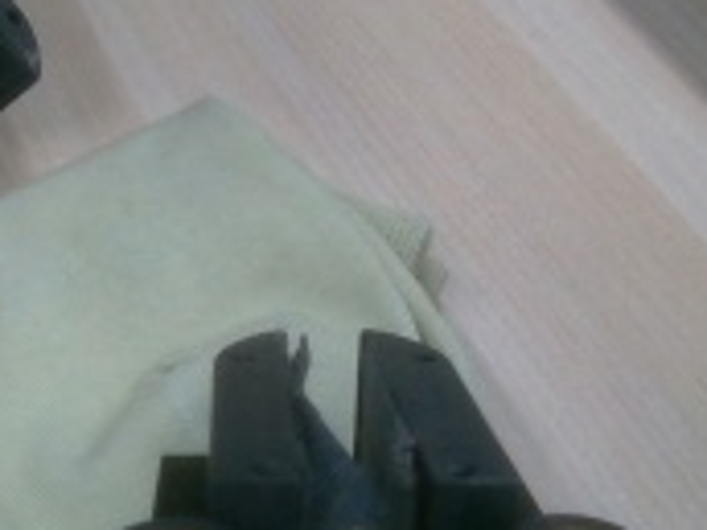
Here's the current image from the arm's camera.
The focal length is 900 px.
the depth at the cloth at pixel 76,363? Answer in millimetres. Roughly is fine. 135 millimetres.
What's the range from the camera to the point at 445,503? Answer in millimetres. Roughly is fine. Approximately 69 millimetres.
depth of the point at 39,388
Answer in millimetres. Roughly is fine. About 134 millimetres from the camera.
